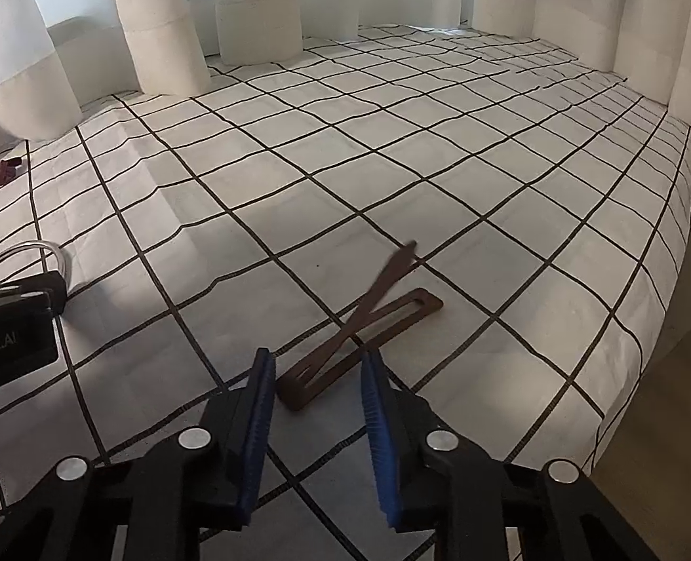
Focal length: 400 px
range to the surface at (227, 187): 20 cm
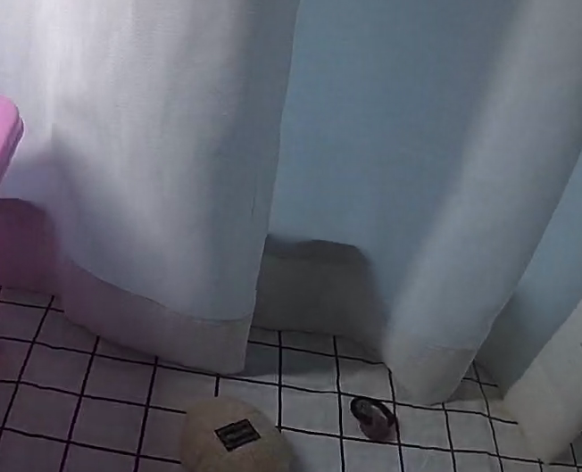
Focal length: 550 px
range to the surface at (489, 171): 30 cm
